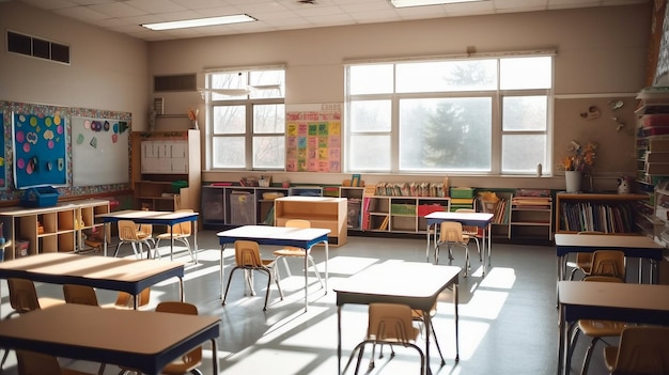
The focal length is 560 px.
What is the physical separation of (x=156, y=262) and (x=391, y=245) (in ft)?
17.3

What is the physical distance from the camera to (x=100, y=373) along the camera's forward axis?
3.52m

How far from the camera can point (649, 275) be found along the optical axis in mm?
5496

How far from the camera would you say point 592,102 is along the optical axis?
8797mm

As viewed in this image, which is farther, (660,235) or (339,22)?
(339,22)

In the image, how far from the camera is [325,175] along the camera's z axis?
33.8ft

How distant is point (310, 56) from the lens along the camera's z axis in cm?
1033

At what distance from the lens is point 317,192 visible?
10.1 m

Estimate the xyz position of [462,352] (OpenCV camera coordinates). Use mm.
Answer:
(967, 1247, 4266)

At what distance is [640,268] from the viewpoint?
5.05m

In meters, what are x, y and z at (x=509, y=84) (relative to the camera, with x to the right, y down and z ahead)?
(2.89, -1.70, 9.32)

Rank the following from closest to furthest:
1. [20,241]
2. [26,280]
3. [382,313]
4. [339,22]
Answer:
[382,313], [26,280], [20,241], [339,22]

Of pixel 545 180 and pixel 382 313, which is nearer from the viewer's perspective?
pixel 382 313

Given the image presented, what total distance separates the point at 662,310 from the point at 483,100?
684cm

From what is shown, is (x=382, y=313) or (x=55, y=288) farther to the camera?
(x=55, y=288)

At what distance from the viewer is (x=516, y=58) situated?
9.23m

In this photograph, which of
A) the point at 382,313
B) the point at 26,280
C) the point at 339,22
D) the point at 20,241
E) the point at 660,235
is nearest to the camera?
the point at 382,313

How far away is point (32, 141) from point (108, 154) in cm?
167

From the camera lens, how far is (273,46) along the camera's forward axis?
10.6m

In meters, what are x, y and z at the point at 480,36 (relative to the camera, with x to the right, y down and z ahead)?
(2.41, -2.49, 9.30)

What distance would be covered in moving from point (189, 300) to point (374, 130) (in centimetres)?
537

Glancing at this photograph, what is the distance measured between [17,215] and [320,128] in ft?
16.6

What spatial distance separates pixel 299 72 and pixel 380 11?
6.67 feet
